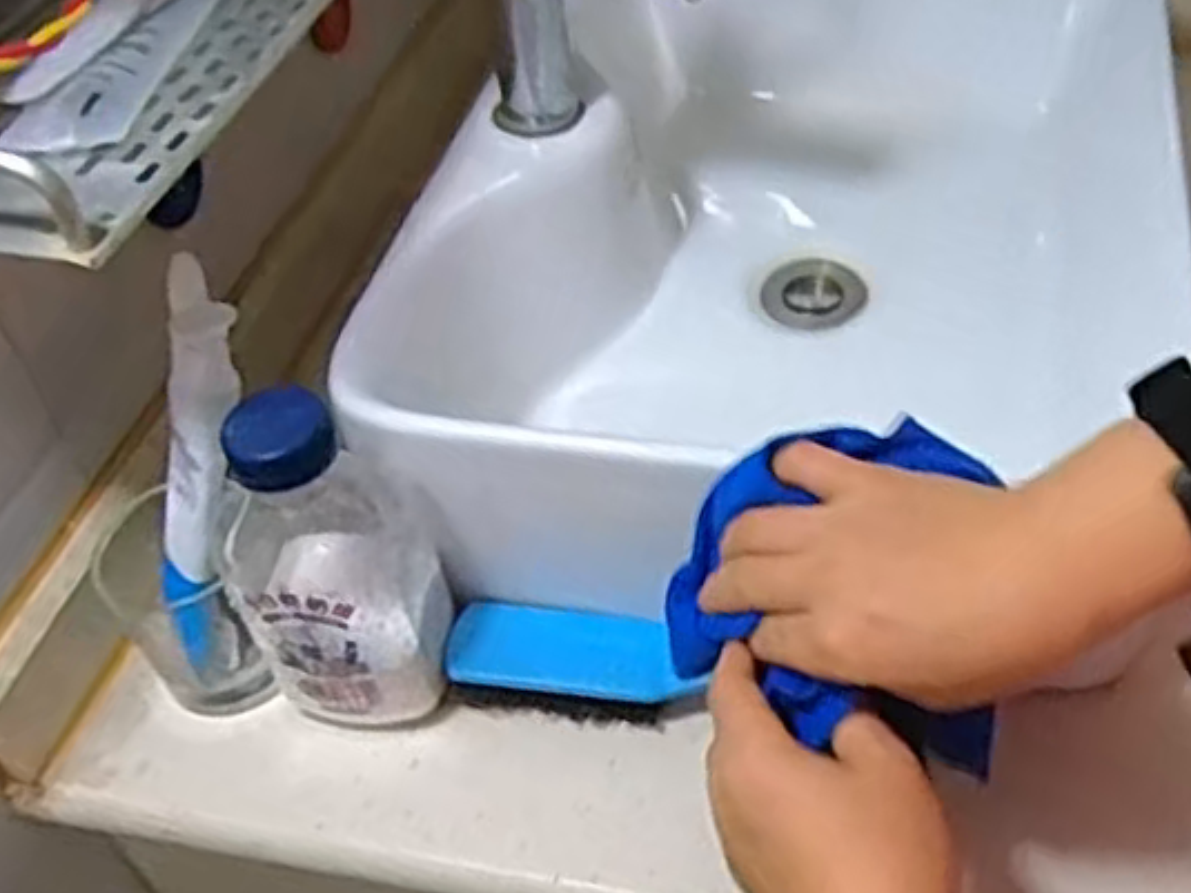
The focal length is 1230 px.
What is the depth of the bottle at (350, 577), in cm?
52.0
